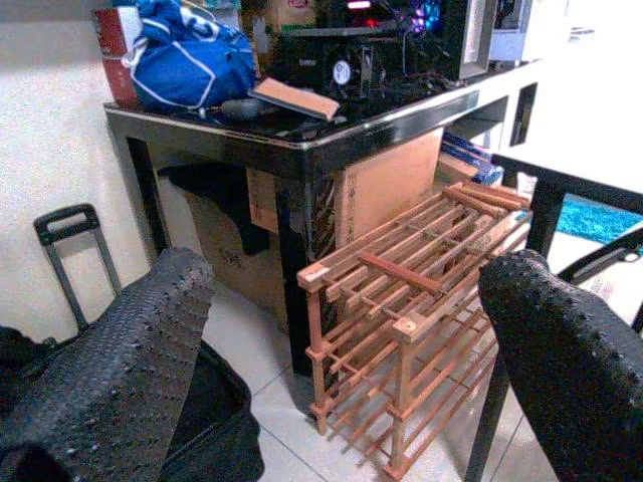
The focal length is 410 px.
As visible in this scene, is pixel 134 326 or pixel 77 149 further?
pixel 77 149

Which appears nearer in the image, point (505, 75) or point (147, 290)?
point (147, 290)

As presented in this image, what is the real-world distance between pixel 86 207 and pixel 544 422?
120.7cm

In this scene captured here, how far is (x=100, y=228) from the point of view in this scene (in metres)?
1.118

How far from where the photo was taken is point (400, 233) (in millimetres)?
860

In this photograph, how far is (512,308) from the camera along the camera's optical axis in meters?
0.088

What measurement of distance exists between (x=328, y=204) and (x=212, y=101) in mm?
375

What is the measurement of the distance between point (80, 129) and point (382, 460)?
1.092 metres

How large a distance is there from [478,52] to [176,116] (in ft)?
2.502

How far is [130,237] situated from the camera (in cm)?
123.5

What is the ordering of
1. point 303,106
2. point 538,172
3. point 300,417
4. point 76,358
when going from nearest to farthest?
point 76,358, point 538,172, point 303,106, point 300,417

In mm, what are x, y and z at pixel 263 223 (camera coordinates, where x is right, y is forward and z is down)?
(-140, 951, -31)

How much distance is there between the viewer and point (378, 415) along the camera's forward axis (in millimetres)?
945

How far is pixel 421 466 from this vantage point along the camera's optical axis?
0.872m

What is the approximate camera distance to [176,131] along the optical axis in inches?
33.81

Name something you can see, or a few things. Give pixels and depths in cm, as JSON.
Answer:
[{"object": "wooden rack", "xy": [412, 300], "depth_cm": 65.9}]

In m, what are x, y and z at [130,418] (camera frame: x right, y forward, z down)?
(-0.030, 0.062, 0.028)

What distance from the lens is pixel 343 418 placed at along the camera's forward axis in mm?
933
